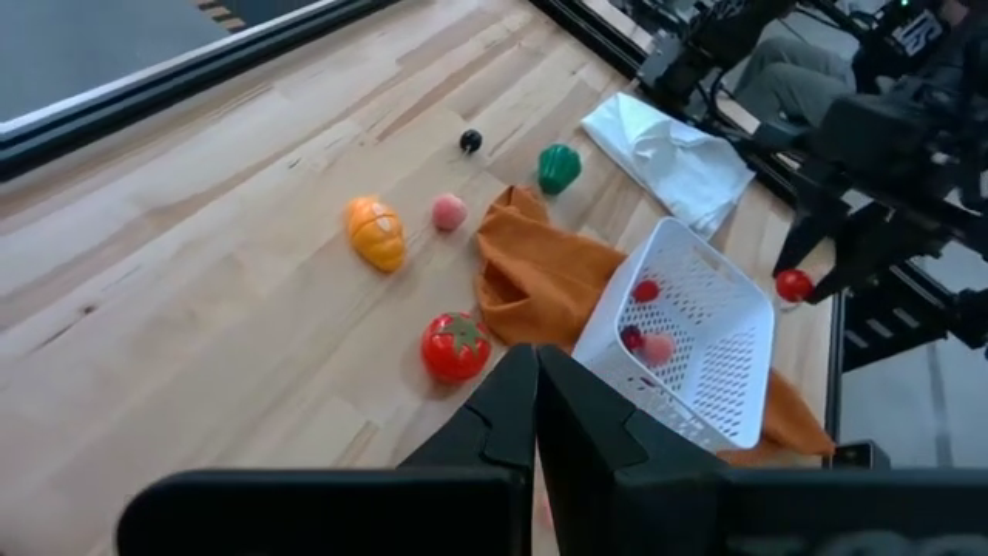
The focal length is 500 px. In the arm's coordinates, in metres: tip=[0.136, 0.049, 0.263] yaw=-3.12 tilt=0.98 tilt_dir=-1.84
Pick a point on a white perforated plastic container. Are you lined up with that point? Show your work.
White perforated plastic container: pixel (701, 393)
Going straight down, the gripper lands at: (347, 526)
Offset right in the picture ≈ 0.317 m
Offset up in the picture ≈ 0.130 m
Picture right, in the arm's axes = (cos(yaw), sin(yaw)) = (cos(-3.12), sin(-3.12)) = (-1.000, -0.022)
Picture up, in the arm's axes = (-sin(yaw), cos(yaw)) = (0.022, -1.000)
Move = offset right × picture right + offset up × picture up = 0.317 × (-1.000, -0.022) + 0.130 × (0.022, -1.000) = (-0.314, -0.137) m
Goal = tip + move = (0.136, 0.049) + (-0.314, -0.137) = (-0.178, -0.088) m
Length of the move = √((-0.314)² + (-0.137)²) = 0.343 m
Lined up (within 0.02 m)? 0.343 ≥ 0.02, so no
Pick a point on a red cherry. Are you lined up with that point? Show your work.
Red cherry: pixel (794, 284)
Going straight down, the gripper lands at: (347, 526)
Offset right in the picture ≈ 0.264 m
Offset up in the picture ≈ 0.148 m
Picture right, in the arm's axes = (cos(yaw), sin(yaw)) = (cos(-3.12), sin(-3.12)) = (-1.000, -0.022)
Picture up, in the arm's axes = (-sin(yaw), cos(yaw)) = (0.022, -1.000)
Move = offset right × picture right + offset up × picture up = 0.264 × (-1.000, -0.022) + 0.148 × (0.022, -1.000) = (-0.261, -0.154) m
Goal = tip + move = (0.136, 0.049) + (-0.261, -0.154) = (-0.125, -0.105) m
Length of the move = √((-0.261)² + (-0.154)²) = 0.303 m
Lined up (within 0.02 m)? 0.303 ≥ 0.02, so no
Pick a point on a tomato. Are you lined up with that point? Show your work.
Tomato: pixel (454, 337)
Going straight down, the gripper lands at: (347, 526)
Offset right in the picture ≈ 0.053 m
Offset up in the picture ≈ 0.128 m
Picture right, in the arm's axes = (cos(yaw), sin(yaw)) = (cos(-3.12), sin(-3.12)) = (-1.000, -0.022)
Picture up, in the arm's axes = (-sin(yaw), cos(yaw)) = (0.022, -1.000)
Move = offset right × picture right + offset up × picture up = 0.053 × (-1.000, -0.022) + 0.128 × (0.022, -1.000) = (-0.050, -0.129) m
Goal = tip + move = (0.136, 0.049) + (-0.050, -0.129) = (0.086, -0.080) m
Length of the move = √((-0.050)² + (-0.129)²) = 0.138 m
Lined up (within 0.02 m)? 0.138 ≥ 0.02, so no
